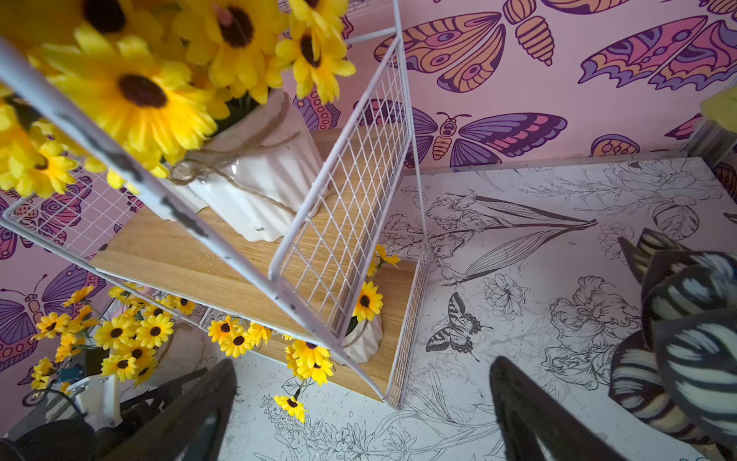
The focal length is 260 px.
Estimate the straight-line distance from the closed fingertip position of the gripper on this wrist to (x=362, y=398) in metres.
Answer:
0.301

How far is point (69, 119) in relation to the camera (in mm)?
43

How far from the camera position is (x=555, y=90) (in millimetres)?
416

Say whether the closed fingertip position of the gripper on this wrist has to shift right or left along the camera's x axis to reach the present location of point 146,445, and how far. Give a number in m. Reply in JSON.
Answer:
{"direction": "left", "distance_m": 0.051}

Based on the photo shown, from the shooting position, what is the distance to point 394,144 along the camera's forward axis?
0.748 feet

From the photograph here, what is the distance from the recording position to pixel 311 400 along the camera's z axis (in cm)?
36.4

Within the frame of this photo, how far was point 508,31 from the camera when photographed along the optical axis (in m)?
0.375

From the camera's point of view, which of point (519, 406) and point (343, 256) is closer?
point (519, 406)

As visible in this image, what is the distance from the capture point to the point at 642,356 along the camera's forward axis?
0.175 meters

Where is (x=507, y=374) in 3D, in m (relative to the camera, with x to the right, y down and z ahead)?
(0.048, 0.045, 0.085)

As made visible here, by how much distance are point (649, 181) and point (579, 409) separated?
0.351 metres

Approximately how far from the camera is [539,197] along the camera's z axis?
0.444 meters

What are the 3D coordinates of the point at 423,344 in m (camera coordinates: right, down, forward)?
(0.087, 0.155, 0.364)

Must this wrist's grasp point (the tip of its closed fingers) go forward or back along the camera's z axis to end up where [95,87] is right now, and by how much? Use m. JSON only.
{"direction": "back", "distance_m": 0.023}

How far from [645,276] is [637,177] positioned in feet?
1.412

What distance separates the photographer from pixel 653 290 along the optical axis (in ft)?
0.407

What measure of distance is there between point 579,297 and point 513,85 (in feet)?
1.039

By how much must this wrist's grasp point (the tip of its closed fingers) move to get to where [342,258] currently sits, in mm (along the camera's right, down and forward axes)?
(-13, -31, 75)

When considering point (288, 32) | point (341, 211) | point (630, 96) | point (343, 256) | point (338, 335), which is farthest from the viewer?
point (630, 96)

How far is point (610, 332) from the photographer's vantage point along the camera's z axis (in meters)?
0.312

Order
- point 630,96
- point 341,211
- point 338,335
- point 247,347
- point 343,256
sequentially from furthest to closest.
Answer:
1. point 630,96
2. point 247,347
3. point 341,211
4. point 343,256
5. point 338,335

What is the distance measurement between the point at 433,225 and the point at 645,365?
0.318 meters

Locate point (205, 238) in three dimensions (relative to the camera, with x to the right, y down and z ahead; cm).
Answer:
(-4.0, 0.3, 6.6)

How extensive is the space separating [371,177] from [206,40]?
13.6 centimetres

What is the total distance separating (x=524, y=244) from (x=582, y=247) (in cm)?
7.4

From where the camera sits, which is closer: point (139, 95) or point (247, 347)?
point (139, 95)

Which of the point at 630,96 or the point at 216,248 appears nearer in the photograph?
the point at 216,248
